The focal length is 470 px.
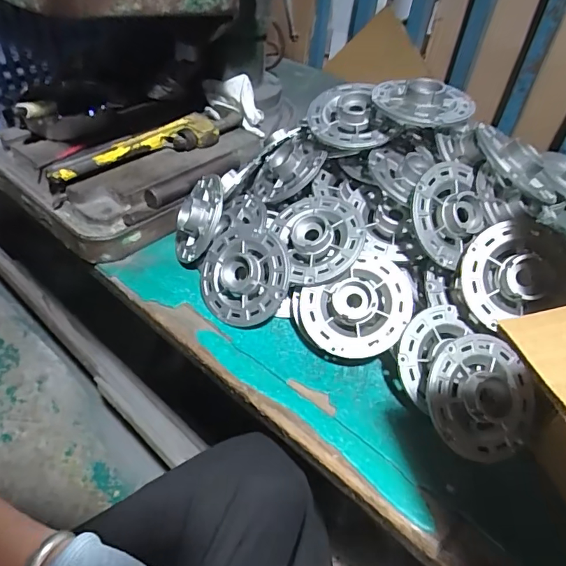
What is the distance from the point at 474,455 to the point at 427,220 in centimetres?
22.2

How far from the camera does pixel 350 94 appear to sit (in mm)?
549

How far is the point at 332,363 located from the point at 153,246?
27.9 cm

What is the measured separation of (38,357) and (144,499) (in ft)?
3.366

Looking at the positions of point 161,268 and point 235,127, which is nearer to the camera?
point 161,268

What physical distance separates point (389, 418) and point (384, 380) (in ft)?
0.148

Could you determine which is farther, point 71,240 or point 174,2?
point 71,240

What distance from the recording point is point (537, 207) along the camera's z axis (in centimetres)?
47.7

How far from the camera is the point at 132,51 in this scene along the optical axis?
804 millimetres

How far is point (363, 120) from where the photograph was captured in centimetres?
52.9

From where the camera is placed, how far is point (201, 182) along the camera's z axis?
1.931 ft

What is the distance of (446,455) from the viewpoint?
41.6 cm

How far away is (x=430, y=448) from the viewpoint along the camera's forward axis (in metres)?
0.420

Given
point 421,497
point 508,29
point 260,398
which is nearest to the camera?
point 421,497

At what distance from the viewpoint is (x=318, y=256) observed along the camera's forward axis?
0.501 metres

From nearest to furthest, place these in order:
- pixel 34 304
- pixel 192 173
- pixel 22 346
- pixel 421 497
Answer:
pixel 421 497 → pixel 192 173 → pixel 34 304 → pixel 22 346

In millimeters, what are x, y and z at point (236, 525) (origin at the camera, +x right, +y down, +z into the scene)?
(-41, 215, 413)

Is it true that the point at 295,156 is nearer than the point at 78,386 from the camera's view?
Yes

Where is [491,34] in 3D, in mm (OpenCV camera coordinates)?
(371, -442, 828)

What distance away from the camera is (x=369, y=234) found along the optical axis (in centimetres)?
49.8

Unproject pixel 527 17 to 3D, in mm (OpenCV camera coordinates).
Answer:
(411, -446, 780)

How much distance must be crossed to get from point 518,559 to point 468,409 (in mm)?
117

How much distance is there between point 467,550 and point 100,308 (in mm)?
1331
